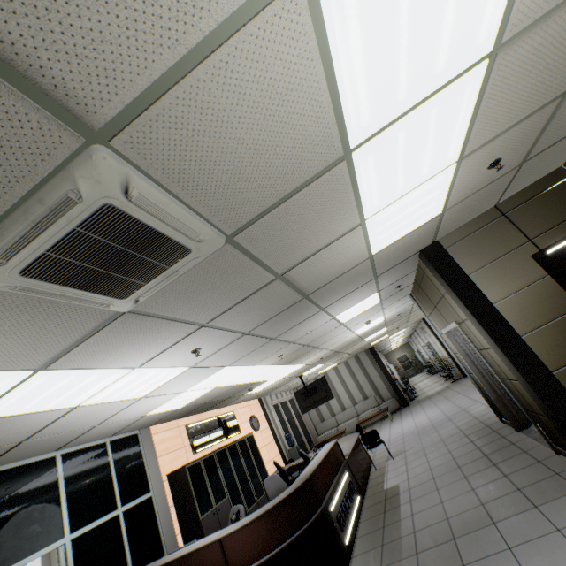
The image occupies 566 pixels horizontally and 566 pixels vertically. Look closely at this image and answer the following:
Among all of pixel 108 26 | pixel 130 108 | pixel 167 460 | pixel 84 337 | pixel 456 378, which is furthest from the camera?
pixel 456 378

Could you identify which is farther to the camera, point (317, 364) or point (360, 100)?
point (317, 364)

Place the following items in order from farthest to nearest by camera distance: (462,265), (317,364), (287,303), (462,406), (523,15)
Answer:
(317,364) > (462,406) > (462,265) > (287,303) > (523,15)

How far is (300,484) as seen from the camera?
4125 millimetres

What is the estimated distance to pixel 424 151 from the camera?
2.22m

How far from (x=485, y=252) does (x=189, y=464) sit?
23.2ft

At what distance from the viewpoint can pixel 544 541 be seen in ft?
9.07

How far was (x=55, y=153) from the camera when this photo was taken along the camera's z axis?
3.66ft

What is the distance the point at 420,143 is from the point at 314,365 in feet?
32.3

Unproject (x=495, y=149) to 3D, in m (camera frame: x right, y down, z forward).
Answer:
(2.04, -1.29, 2.72)

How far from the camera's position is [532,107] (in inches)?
94.2

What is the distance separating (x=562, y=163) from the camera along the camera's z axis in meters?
3.94

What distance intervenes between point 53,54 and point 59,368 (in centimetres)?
254

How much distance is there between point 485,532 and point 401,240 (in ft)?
11.7

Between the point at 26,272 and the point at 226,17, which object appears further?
the point at 26,272

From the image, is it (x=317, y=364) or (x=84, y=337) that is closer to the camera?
(x=84, y=337)

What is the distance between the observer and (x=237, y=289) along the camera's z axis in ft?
9.10

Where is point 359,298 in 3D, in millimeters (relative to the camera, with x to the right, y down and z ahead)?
(1419, 287, 5250)

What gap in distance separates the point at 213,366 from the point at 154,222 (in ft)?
12.1

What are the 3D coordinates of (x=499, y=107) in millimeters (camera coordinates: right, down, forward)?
(1664, -1351, 2178)

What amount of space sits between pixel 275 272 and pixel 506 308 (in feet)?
10.8

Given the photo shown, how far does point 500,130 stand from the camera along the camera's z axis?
2.47m

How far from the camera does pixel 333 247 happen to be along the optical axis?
9.65 feet
